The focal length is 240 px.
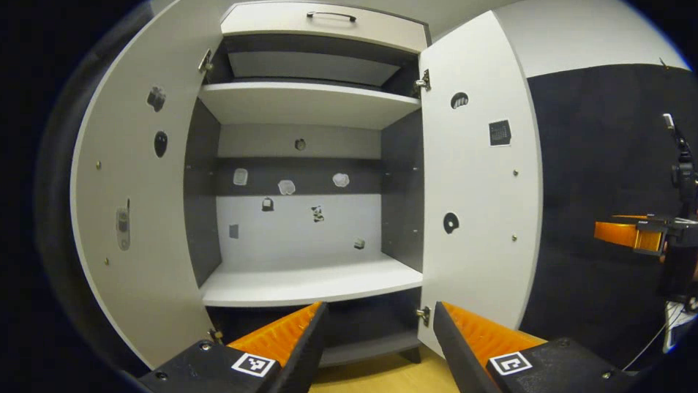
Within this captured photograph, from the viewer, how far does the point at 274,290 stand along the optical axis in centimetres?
41.6

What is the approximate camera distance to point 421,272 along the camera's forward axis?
0.483 m

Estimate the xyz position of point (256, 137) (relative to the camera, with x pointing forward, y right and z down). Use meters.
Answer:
(0.614, -0.267, -0.191)

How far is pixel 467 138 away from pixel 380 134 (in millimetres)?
411

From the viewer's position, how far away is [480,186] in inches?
12.08

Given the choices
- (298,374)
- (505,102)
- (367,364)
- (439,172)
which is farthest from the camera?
(367,364)

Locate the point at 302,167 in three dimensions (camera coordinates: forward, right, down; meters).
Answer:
(0.648, -0.132, -0.091)

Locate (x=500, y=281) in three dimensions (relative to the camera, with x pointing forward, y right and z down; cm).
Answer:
(25.5, 20.8, 13.5)

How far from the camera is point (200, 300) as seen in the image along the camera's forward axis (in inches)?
12.35

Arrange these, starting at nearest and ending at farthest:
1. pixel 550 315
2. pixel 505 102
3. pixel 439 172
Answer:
pixel 505 102, pixel 439 172, pixel 550 315

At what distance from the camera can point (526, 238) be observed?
0.224m

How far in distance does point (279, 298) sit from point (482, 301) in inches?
13.79

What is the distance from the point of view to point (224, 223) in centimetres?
58.0

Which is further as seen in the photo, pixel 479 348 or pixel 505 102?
pixel 505 102

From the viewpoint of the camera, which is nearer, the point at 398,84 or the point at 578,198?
the point at 398,84

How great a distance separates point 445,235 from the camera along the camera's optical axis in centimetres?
38.6

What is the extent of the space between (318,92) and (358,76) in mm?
274

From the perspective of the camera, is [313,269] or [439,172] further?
[313,269]

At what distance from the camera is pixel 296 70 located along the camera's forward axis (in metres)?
0.578

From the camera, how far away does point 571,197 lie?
720mm

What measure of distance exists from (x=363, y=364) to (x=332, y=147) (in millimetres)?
735

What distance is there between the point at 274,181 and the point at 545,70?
155.8cm

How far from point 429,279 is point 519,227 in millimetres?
244
